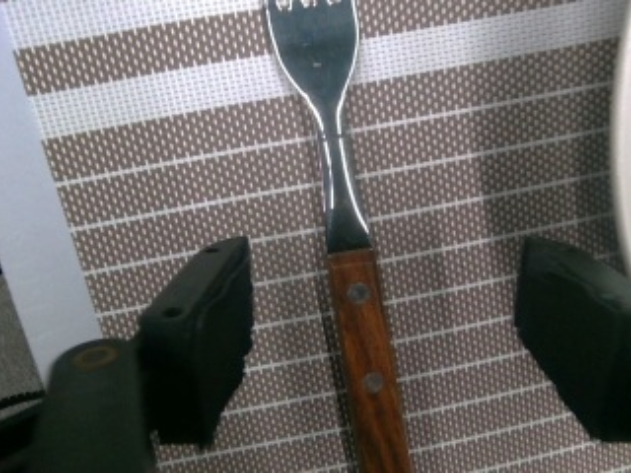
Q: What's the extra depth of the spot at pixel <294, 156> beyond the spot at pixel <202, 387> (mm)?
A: 51
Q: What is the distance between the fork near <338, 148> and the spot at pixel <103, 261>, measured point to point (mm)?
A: 73
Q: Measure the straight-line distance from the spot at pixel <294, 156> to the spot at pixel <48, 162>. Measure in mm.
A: 66
